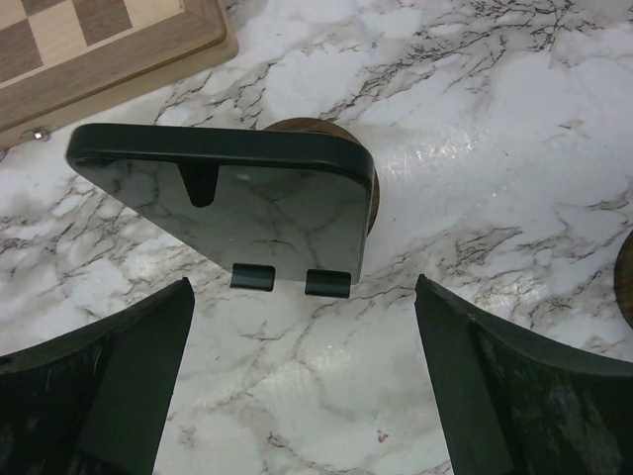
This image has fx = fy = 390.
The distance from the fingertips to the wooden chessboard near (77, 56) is 20.7 centimeters.
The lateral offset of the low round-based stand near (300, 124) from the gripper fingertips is 0.5 centimeters to the left.
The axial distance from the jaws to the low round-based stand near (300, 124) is 12.5 centimeters.
